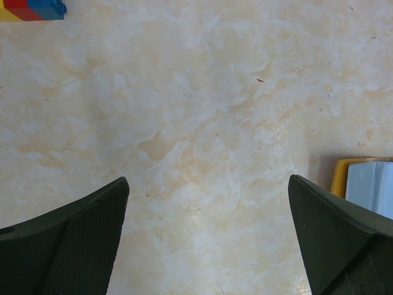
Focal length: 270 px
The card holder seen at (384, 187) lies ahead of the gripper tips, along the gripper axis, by 9.2 cm.
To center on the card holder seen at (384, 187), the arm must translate right.
